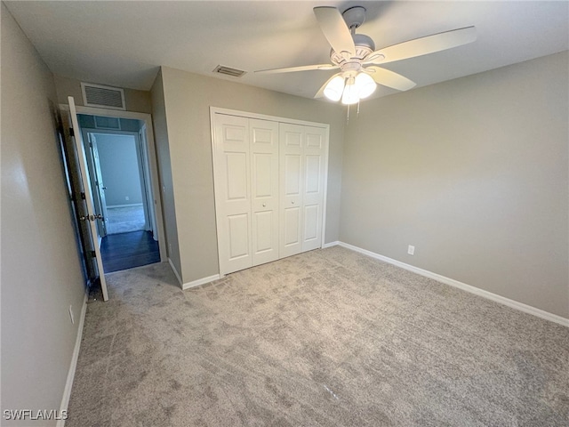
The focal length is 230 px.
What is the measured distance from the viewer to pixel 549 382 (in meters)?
1.51

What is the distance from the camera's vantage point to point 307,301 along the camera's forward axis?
239cm

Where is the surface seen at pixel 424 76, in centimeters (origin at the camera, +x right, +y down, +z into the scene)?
(148, -145, 238)

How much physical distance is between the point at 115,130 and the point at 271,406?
4.74m

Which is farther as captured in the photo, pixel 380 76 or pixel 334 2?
pixel 380 76

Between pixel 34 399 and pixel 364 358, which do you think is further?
pixel 364 358

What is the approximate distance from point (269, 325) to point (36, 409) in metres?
1.42

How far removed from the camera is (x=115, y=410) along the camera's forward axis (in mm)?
1313

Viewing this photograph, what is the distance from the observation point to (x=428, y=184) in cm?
281

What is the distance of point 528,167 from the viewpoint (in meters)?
2.10

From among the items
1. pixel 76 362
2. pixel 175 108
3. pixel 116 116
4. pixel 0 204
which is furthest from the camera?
pixel 116 116

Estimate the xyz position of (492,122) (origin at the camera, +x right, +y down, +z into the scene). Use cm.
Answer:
(208, -91, 226)

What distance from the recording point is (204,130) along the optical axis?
2471mm

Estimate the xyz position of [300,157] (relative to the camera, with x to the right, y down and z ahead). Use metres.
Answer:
(0.23, -0.83, 3.32)

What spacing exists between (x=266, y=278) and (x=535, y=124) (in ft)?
10.1

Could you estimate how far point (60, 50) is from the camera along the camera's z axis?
1851 mm

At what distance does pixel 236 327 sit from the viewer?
199 cm

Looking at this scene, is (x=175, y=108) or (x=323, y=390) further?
(x=175, y=108)

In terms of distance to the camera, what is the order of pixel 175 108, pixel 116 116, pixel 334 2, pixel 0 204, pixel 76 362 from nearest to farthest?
pixel 0 204 → pixel 334 2 → pixel 76 362 → pixel 175 108 → pixel 116 116

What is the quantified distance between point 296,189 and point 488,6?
96.9 inches

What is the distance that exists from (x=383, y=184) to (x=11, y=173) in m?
3.55

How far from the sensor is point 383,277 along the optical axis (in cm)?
288

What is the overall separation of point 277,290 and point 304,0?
2.48m
